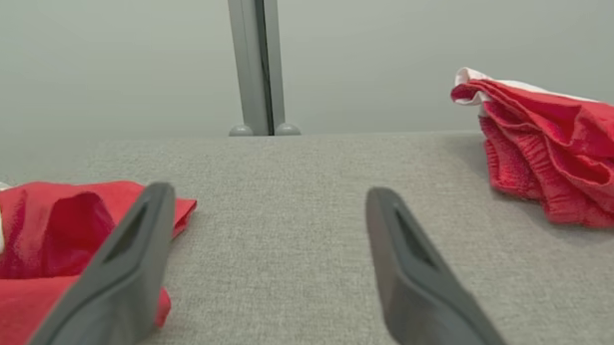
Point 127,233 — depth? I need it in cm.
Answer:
8.9 centimetres
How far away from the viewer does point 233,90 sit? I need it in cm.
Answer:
69.0 centimetres
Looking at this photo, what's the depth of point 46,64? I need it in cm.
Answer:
68.3 centimetres
